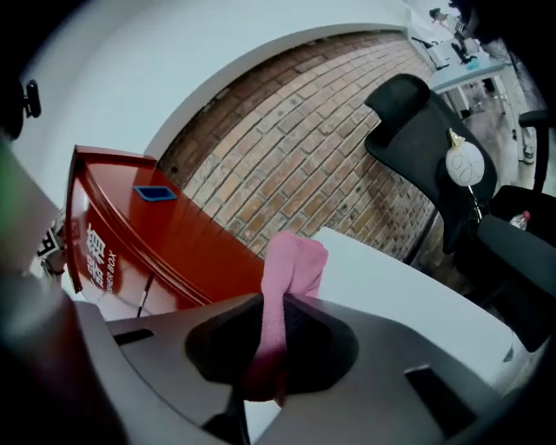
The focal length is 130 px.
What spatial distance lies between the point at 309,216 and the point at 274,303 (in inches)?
18.72

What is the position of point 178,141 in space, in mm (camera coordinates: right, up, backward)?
(-395, 364, -404)

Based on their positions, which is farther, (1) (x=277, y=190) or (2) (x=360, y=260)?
(1) (x=277, y=190)

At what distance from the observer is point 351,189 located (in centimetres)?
53.3

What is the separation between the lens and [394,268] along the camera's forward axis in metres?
0.206

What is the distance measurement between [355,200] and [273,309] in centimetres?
62.0

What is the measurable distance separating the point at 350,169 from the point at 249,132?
45.5cm

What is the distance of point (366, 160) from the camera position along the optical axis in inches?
20.03

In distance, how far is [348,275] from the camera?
0.294m

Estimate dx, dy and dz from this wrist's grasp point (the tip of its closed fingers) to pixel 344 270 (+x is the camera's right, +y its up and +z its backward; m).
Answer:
(0.191, -0.055, -0.209)

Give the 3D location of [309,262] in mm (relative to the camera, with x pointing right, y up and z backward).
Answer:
(29, -28, -107)

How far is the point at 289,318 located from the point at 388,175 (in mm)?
823

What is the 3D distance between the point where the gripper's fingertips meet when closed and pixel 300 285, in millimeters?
29

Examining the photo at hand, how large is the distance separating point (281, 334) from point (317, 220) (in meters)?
0.501

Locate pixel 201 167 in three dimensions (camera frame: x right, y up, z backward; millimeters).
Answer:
(-286, 246, -447)

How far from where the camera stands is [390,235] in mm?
622

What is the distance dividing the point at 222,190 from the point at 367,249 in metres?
0.517

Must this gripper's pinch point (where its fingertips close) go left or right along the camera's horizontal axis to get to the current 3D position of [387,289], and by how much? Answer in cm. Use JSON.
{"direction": "right", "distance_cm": 22.3}

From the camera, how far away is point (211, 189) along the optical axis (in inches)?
18.61

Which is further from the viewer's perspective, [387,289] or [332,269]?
[332,269]

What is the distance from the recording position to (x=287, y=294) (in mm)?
103

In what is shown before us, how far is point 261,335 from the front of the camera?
3.79 inches

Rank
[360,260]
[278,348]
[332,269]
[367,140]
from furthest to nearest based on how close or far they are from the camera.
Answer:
[367,140], [332,269], [360,260], [278,348]

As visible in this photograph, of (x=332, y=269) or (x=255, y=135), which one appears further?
(x=255, y=135)

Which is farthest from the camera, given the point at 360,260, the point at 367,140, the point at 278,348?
the point at 367,140

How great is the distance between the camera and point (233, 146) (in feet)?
1.453

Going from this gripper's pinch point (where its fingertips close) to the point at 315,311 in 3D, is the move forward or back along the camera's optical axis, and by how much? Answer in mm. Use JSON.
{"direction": "back", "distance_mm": 34}
